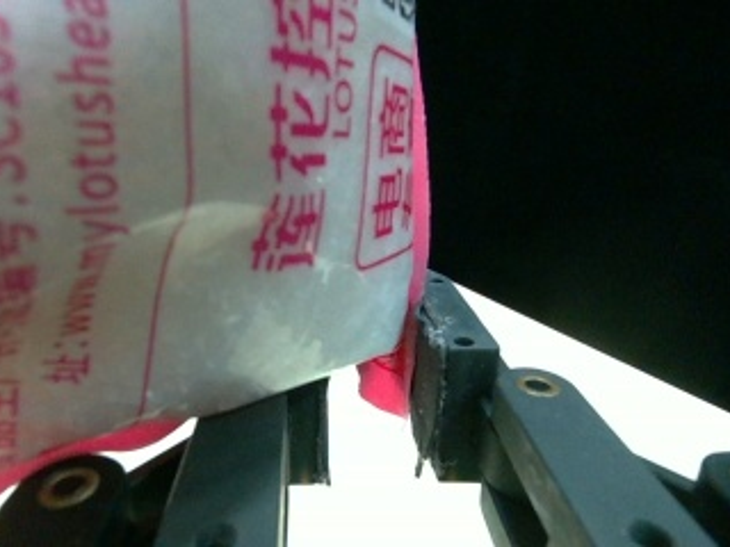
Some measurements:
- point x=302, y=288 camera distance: 6.4 cm
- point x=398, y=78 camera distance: 6.3 cm
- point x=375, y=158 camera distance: 6.4 cm
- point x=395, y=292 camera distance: 7.9 cm
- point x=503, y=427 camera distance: 7.2 cm
